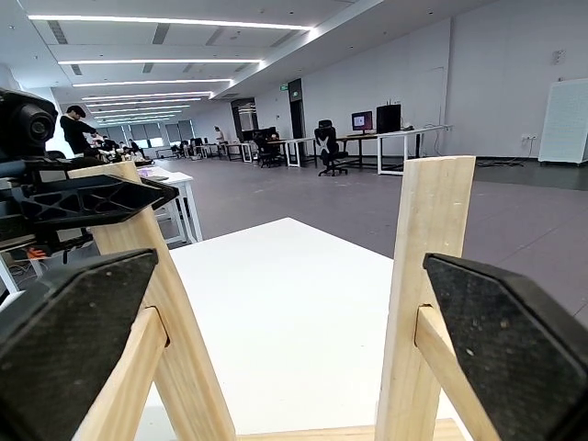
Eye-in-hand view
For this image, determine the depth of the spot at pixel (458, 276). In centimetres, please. 7.8 cm
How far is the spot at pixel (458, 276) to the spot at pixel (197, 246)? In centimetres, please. 69.7 cm
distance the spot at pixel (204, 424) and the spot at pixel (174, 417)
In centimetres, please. 2.2 cm
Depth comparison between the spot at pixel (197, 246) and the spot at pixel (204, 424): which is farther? the spot at pixel (197, 246)
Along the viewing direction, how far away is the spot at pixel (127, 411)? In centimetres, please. 11.7 cm
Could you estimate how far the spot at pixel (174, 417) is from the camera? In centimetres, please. 19.4 cm
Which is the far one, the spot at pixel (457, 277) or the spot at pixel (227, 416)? the spot at pixel (227, 416)
